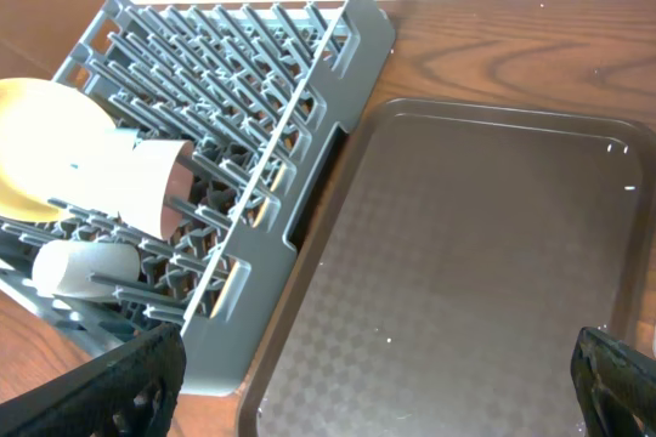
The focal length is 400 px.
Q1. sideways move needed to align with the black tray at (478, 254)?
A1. My estimate is 9.5 centimeters right.

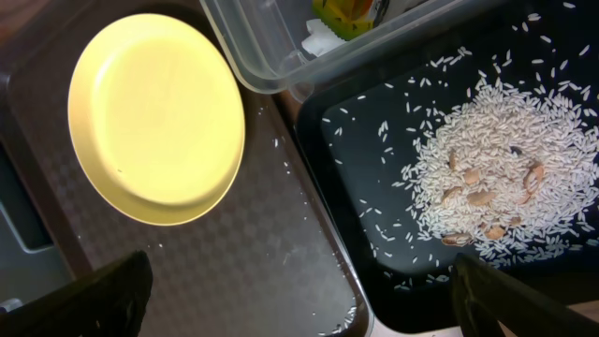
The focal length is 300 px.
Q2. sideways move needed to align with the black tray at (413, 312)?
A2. My estimate is 9.5 centimeters right.

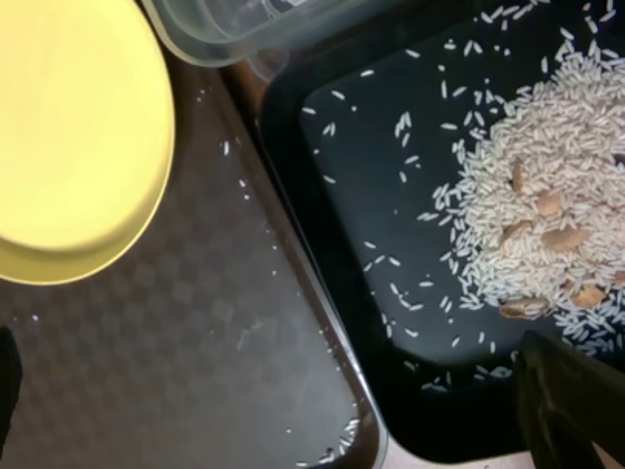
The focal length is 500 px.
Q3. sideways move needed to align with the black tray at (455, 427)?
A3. My estimate is 9.6 centimeters right.

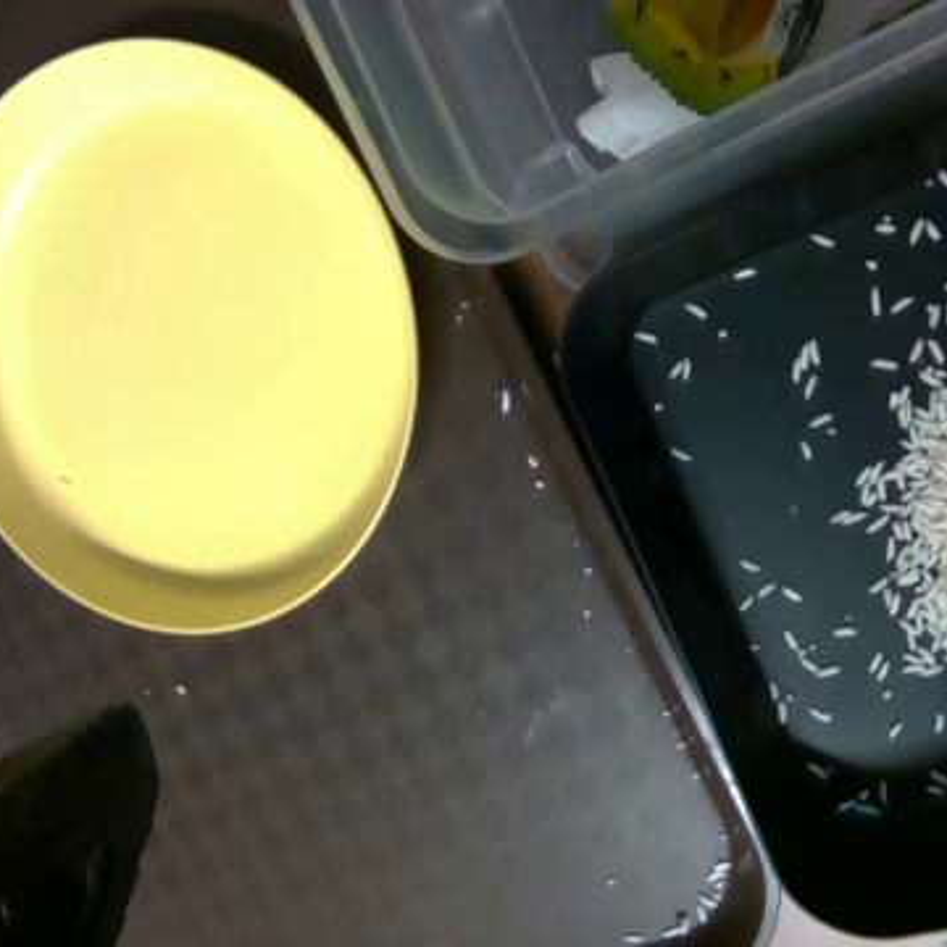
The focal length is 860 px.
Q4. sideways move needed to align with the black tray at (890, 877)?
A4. My estimate is 9.5 centimeters right.

